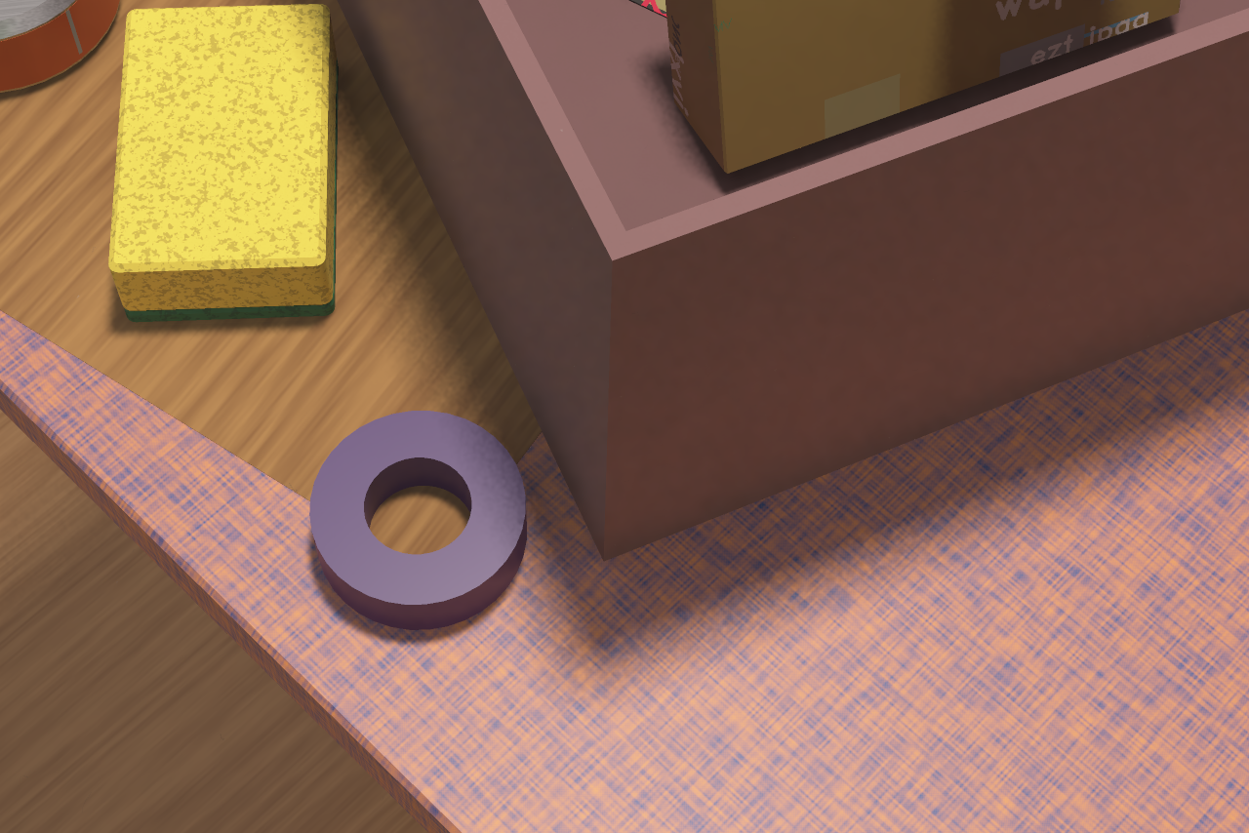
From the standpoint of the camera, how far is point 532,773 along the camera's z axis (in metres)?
0.623

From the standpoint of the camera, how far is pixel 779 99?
2.273 feet

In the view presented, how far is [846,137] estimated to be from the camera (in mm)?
727

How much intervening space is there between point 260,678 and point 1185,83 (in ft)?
3.600

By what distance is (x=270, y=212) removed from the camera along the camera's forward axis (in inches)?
26.47

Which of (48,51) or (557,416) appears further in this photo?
(48,51)

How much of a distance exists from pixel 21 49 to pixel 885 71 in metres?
0.284

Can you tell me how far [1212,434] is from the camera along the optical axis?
2.230 ft

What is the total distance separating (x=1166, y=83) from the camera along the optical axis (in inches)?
21.49

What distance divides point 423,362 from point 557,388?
0.076 m

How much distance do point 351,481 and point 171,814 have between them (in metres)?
0.909

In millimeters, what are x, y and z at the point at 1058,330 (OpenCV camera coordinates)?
(131, -26, 651)

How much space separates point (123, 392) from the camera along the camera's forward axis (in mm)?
679

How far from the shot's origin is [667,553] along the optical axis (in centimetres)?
65.6

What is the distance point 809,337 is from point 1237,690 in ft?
0.576

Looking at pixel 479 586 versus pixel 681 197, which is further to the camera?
pixel 681 197

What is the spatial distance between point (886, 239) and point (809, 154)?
17.5cm

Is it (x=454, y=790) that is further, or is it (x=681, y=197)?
(x=681, y=197)

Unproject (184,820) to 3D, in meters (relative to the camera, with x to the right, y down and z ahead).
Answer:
(-0.302, 0.278, 1.484)

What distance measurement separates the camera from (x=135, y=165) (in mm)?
680

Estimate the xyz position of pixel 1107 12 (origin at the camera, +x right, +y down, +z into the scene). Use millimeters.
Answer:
(162, -136, 727)
